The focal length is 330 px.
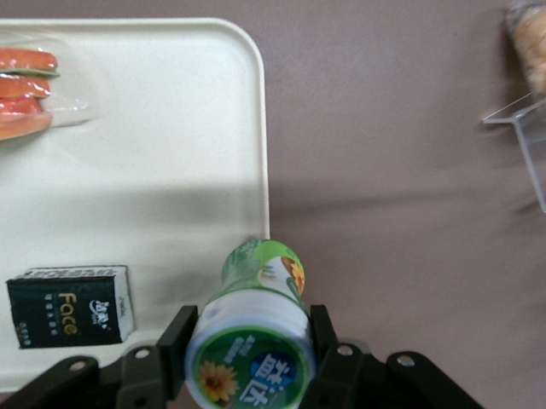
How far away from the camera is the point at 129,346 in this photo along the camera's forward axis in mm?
266

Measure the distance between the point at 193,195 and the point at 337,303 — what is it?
147mm

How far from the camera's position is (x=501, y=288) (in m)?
0.280

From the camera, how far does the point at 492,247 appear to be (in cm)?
27.2

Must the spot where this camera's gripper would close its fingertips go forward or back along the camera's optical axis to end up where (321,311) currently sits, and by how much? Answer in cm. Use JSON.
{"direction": "back", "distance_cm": 2.0}

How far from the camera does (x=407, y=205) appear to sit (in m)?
0.260

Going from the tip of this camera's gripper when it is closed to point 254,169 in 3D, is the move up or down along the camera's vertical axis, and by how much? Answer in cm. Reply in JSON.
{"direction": "up", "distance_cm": 7.9}

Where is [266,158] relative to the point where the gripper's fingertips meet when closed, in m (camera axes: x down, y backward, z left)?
(-0.087, -0.082, -0.002)

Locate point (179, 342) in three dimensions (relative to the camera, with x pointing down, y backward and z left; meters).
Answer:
(0.050, -0.120, 0.036)

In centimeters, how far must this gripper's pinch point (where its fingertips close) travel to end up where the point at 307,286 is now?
12.0

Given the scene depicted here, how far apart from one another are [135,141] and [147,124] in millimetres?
15

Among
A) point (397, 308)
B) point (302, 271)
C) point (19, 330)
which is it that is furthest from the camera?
point (397, 308)

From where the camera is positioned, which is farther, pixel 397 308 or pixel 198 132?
pixel 397 308

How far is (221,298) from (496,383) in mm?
306

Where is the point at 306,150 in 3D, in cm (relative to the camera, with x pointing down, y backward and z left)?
(-4.1, -24.6, -2.2)

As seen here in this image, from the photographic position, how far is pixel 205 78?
0.229 m

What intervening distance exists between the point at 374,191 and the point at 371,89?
0.250ft

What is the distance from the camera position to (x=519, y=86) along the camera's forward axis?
243 millimetres

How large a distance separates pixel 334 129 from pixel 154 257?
0.551 ft

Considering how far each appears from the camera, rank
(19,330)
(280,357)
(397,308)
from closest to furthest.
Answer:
1. (280,357)
2. (19,330)
3. (397,308)

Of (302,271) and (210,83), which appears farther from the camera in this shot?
(210,83)

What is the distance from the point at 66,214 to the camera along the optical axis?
0.242 meters

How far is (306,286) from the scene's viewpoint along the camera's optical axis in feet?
0.882

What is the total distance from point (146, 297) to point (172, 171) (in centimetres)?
10.3

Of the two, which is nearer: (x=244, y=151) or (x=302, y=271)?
(x=302, y=271)

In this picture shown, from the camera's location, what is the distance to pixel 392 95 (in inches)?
9.50

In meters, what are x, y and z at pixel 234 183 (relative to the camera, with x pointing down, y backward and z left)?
(-0.016, -0.245, 0.032)
